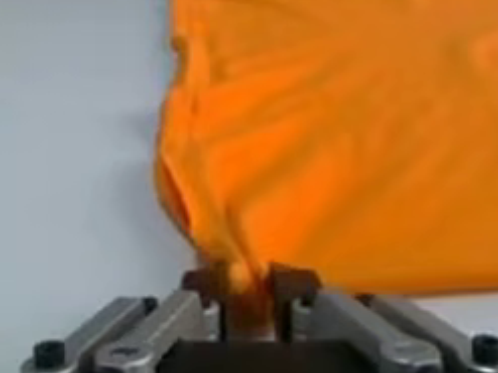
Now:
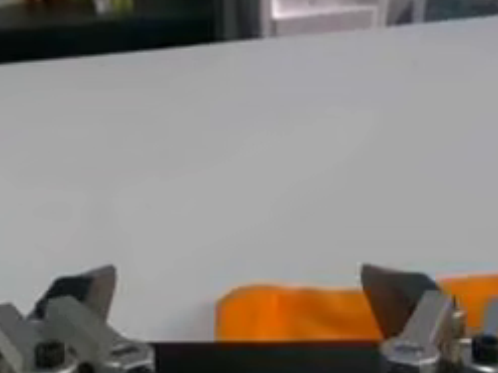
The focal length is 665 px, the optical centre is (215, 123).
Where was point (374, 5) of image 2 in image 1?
hidden
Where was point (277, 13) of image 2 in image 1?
hidden
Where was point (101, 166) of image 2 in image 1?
[142, 23]
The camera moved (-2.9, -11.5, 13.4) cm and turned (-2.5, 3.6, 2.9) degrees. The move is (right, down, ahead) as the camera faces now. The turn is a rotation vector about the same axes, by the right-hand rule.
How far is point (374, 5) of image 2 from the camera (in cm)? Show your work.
Match in image 1: hidden, so can't triangulate
Depth by eye ≈ 151.1 cm
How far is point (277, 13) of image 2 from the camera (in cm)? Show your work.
Match in image 1: hidden, so can't triangulate
Depth by eye ≈ 148.2 cm
